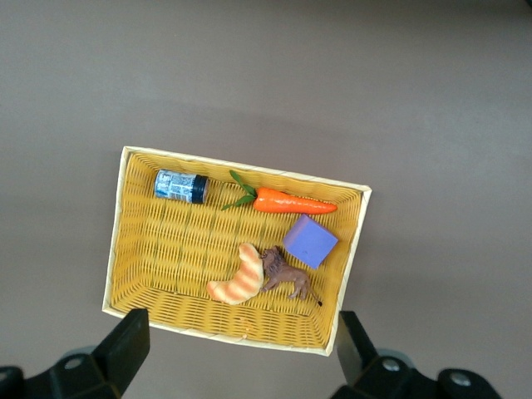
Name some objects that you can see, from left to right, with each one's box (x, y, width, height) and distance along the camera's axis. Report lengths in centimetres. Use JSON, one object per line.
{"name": "yellow wicker basket", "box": [103, 147, 269, 209], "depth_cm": 57.5}
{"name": "blue cylindrical bottle", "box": [155, 170, 53, 34], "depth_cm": 50.9}
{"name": "toy croissant", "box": [207, 243, 57, 62], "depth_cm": 54.7}
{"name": "orange toy carrot", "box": [222, 170, 115, 44], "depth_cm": 52.7}
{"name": "brown lion figurine", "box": [261, 246, 62, 60], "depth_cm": 54.8}
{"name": "purple block", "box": [283, 214, 55, 54], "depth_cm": 51.1}

